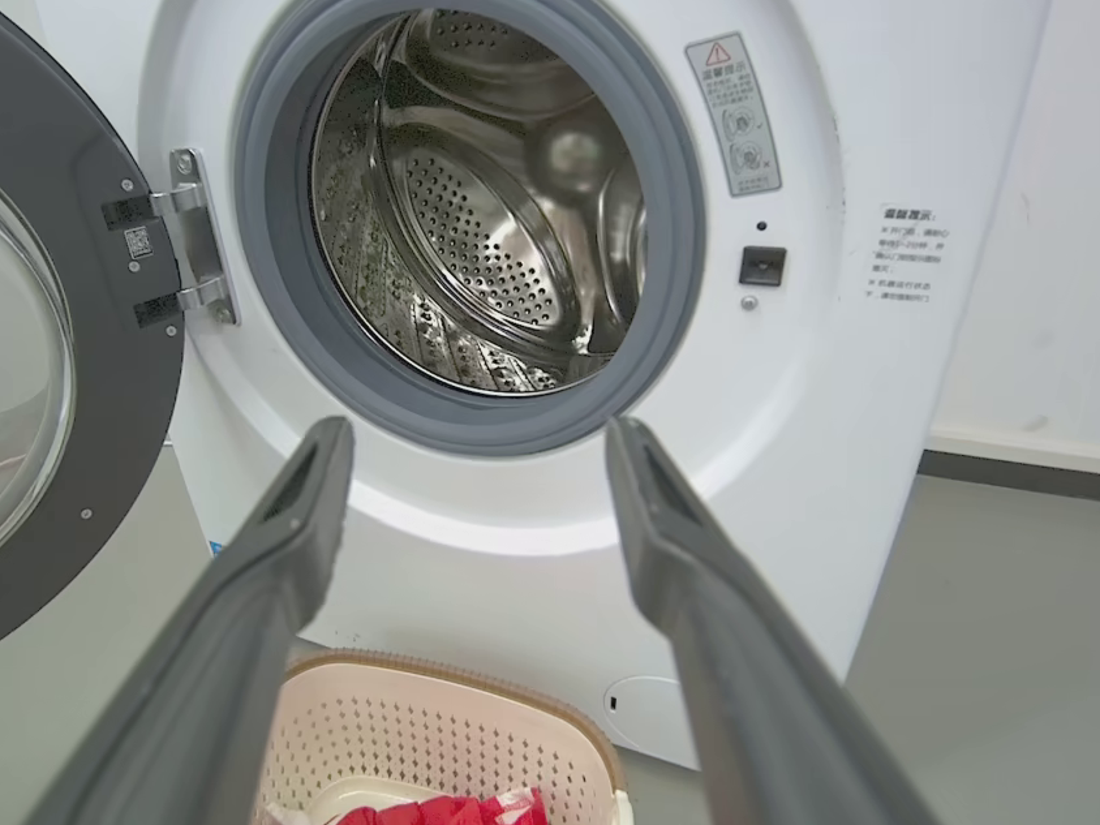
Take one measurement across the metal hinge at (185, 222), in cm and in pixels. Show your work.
Real size: about 12.4 cm
Endpoints: (169, 156), (207, 312)
Apparent size = sqrt((207 - 169)^2 + (312 - 156)^2) = 161 px
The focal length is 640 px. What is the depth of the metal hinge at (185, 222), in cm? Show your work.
Depth = focal length * real size / apparent size = 640 * 12.4 / 161 = 49.3 cm
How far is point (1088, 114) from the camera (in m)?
0.699
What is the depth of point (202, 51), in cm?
45.2
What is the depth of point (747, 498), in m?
0.423
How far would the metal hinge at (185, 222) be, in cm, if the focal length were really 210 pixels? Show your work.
Depth = focal length * real size / apparent size = 210 * 12.4 / 161 = 16.2 cm
